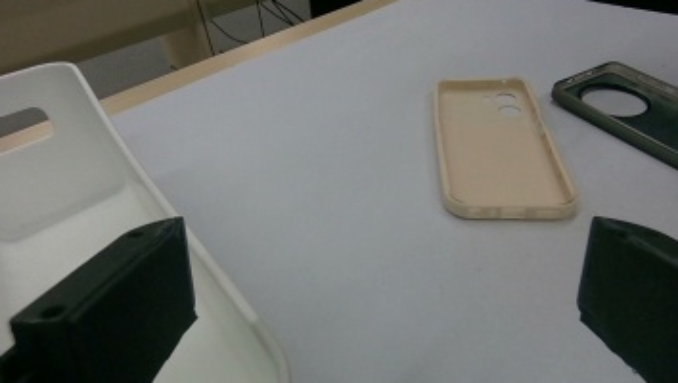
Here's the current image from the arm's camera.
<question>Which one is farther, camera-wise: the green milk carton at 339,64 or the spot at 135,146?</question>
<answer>Not in frame.</answer>
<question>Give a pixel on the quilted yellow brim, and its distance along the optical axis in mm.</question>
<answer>Not in this picture.</answer>
<question>Quick sanity check: the spot at 671,171 more than 200 mm out from the camera?</question>
<answer>Yes.</answer>
<question>Do you see a beige phone case anywhere?</question>
<answer>Yes.</answer>
<question>What's the range from the camera to the white bin at 41,175 (mm)?</question>
<answer>268 mm.</answer>
